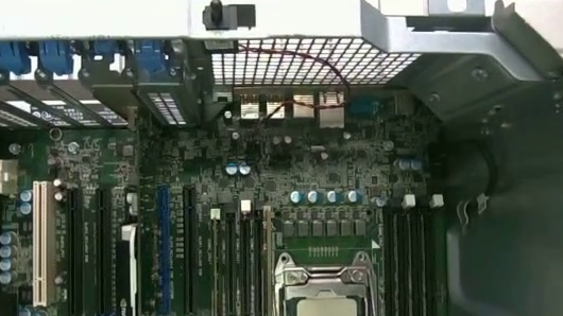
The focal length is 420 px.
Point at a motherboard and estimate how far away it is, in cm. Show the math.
Pixel: (161, 245)
Edge pixels: (1, 281), (443, 232)
Apparent size = sqrt((443 - 1)**2 + (281 - 232)**2) = 445 px
Actual size ~ 31.6 cm
Depth = focal length * actual size / apparent size = 420 * 31.6 / 445 = 29.8 cm
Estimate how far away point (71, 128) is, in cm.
30.2
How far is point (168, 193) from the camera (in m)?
0.302
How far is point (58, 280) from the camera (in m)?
0.286
